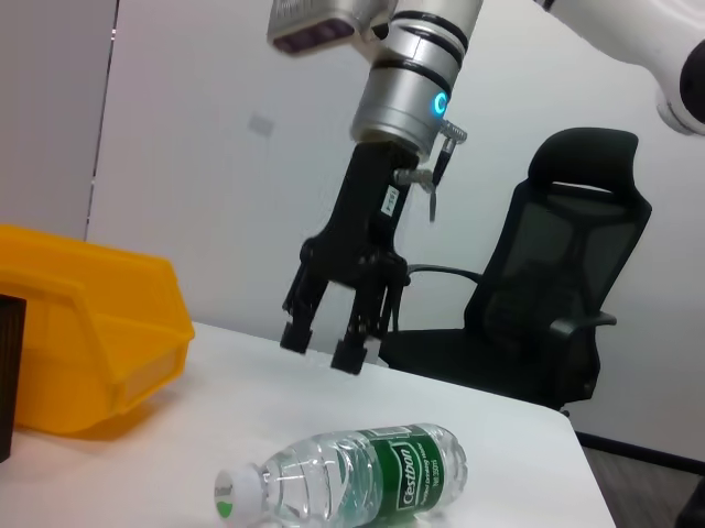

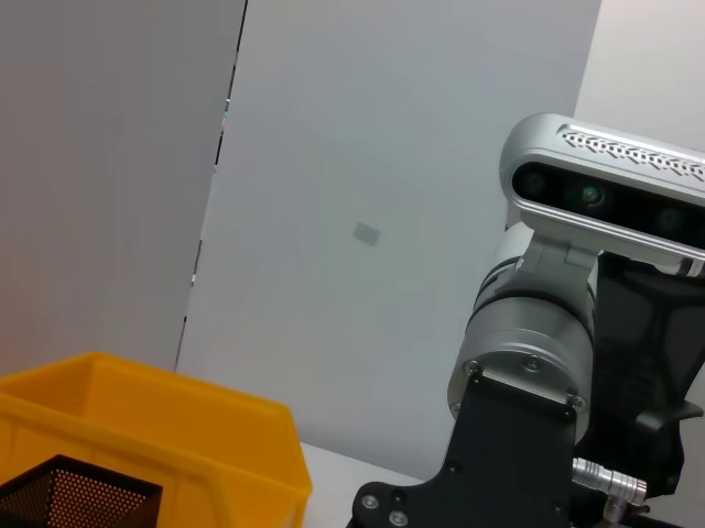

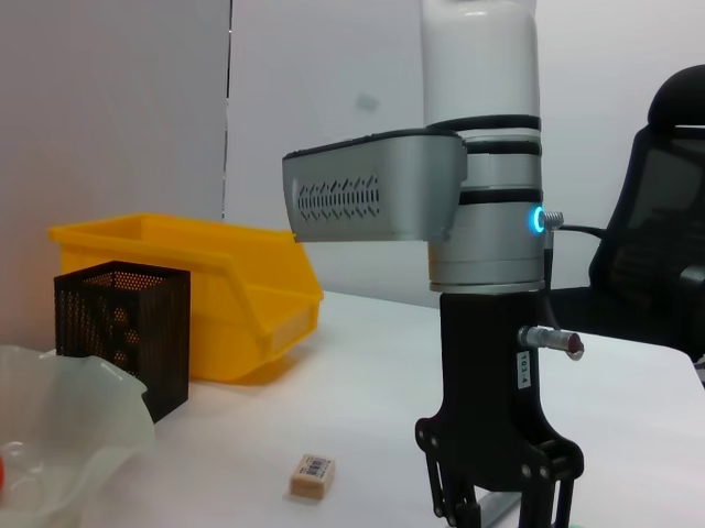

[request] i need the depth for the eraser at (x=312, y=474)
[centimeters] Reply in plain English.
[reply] By my estimate, the eraser at (x=312, y=474) is 42.7 cm from the camera.
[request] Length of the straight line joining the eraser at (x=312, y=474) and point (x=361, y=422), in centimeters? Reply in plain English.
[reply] The distance from the eraser at (x=312, y=474) to point (x=361, y=422) is 11.4 cm.
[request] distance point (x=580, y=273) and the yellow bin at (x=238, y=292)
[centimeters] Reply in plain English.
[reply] The actual distance between point (x=580, y=273) and the yellow bin at (x=238, y=292) is close to 212.4 cm.
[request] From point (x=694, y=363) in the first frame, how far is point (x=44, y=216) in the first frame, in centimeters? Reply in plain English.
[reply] The estimated distance from point (x=44, y=216) in the first frame to point (x=694, y=363) in the first frame is 256.5 cm.
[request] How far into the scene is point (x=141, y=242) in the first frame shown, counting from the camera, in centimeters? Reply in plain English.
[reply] The scene depth at point (x=141, y=242) in the first frame shown is 85.8 cm.
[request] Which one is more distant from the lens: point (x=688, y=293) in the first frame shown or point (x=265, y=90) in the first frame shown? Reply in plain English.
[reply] Of the two, point (x=688, y=293) in the first frame shown and point (x=265, y=90) in the first frame shown, the farther is point (x=688, y=293) in the first frame shown.
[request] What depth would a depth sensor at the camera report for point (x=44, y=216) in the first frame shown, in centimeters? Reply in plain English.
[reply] The estimated depth of point (x=44, y=216) in the first frame shown from the camera is 76.9 cm.
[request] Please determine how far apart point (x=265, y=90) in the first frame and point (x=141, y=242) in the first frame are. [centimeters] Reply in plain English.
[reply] Taking depth into account, point (x=265, y=90) in the first frame and point (x=141, y=242) in the first frame are 25.0 cm apart.
